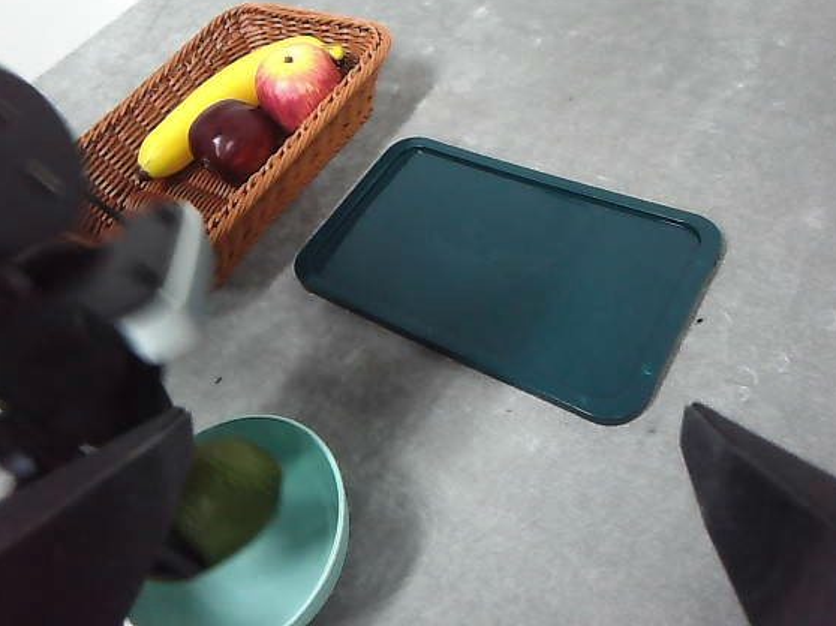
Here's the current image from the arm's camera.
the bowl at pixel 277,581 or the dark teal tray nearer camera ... The bowl
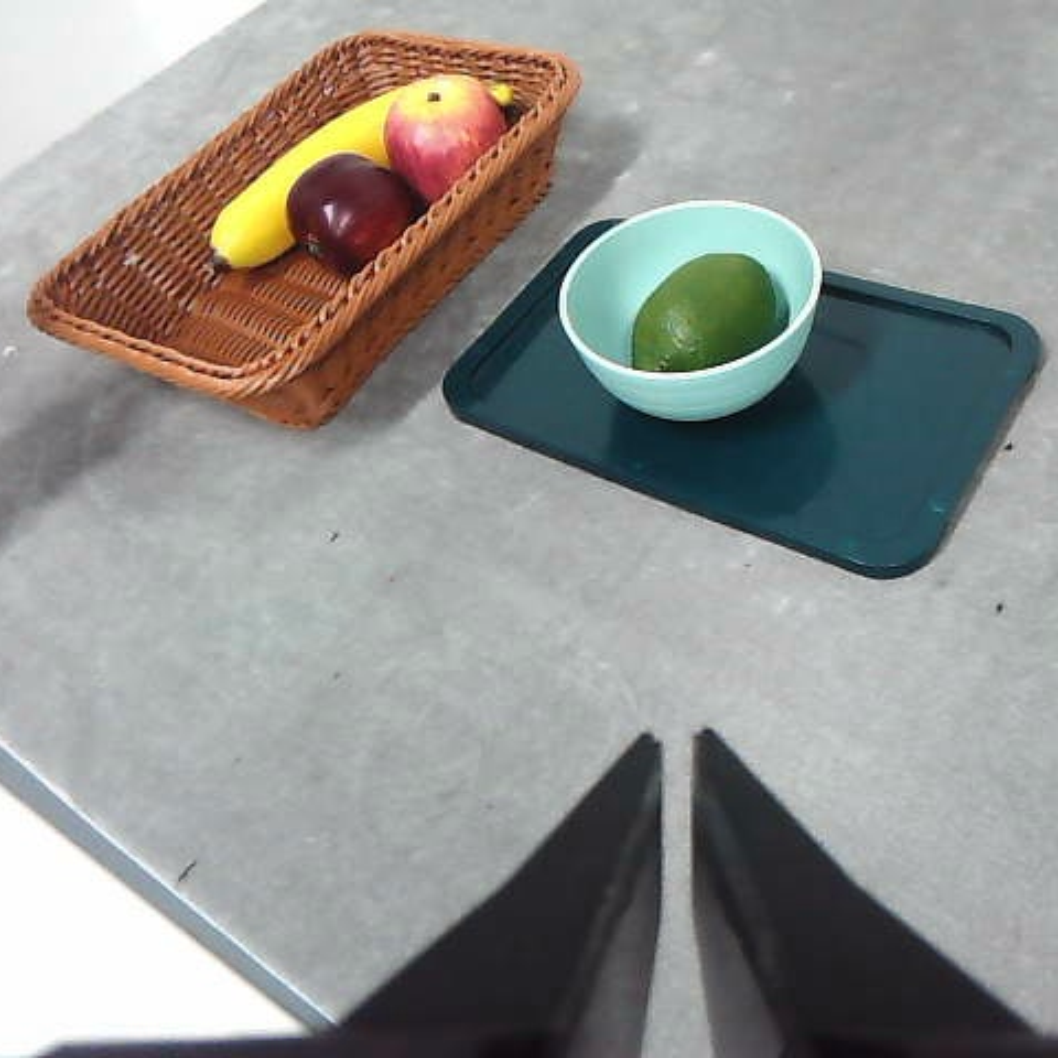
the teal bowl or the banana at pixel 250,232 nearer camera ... The teal bowl
